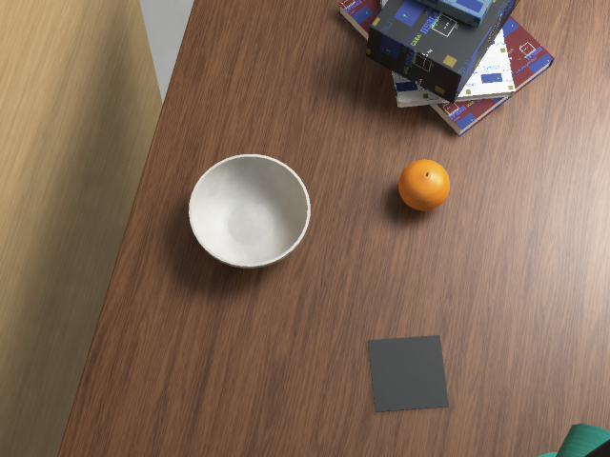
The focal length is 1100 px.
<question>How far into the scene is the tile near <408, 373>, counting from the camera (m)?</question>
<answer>1.24 m</answer>
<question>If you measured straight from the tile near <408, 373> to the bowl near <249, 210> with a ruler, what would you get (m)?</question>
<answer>0.27 m</answer>
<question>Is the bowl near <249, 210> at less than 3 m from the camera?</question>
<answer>Yes</answer>
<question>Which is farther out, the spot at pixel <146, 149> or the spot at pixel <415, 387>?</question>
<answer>The spot at pixel <146, 149></answer>
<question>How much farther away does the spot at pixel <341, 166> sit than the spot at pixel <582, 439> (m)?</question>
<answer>0.29 m</answer>
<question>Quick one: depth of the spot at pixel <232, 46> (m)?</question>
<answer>1.39 m</answer>
